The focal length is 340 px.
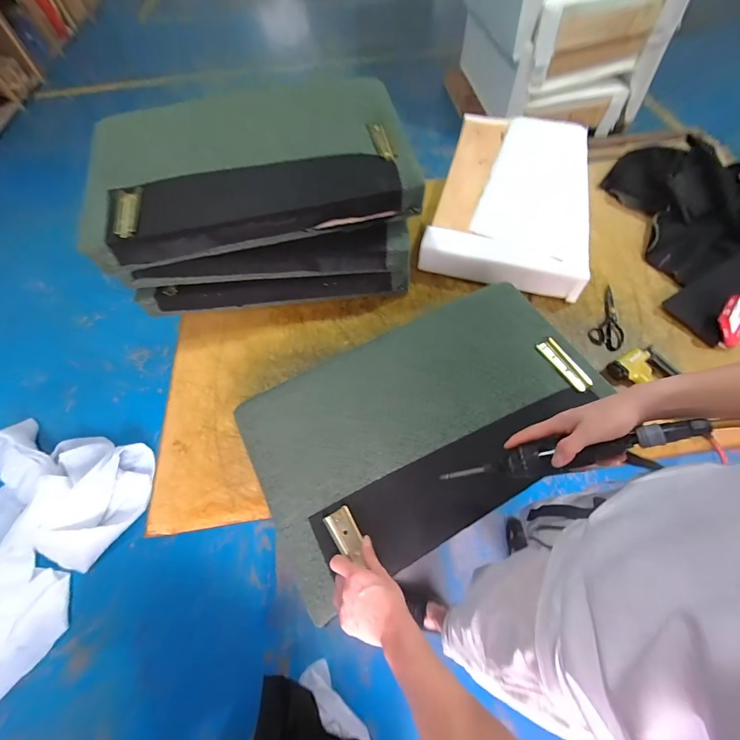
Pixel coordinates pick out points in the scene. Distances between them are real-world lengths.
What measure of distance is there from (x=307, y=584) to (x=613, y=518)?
0.472m

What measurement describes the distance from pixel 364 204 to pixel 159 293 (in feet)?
1.945

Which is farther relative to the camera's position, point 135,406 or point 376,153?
point 135,406

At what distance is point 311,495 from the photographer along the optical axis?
630 millimetres

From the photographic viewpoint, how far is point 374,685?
1.129 meters

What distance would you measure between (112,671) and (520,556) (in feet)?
4.764

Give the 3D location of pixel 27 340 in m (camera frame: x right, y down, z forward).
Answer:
(-1.930, -0.164, 1.911)

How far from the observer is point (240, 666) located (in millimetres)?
1155

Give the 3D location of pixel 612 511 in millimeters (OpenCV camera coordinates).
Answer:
(293, 171, 409)

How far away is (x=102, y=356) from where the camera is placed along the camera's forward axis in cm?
169.4

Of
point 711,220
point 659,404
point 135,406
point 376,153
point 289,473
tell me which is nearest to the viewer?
point 659,404

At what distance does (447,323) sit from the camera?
806 millimetres

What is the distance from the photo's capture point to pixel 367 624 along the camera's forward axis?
47.3 cm

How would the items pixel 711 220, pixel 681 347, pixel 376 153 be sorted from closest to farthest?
pixel 376 153, pixel 681 347, pixel 711 220

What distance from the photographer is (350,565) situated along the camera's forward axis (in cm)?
51.6

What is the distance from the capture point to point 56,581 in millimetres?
1298

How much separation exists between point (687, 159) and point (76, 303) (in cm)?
288.0

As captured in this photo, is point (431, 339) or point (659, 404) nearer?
point (659, 404)

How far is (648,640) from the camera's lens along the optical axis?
0.290 meters

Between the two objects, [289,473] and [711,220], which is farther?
[711,220]

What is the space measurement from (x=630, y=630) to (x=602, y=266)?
102.9 centimetres

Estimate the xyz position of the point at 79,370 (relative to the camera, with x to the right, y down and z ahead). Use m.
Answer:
(-1.425, 0.003, 1.662)

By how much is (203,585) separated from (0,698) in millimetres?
692
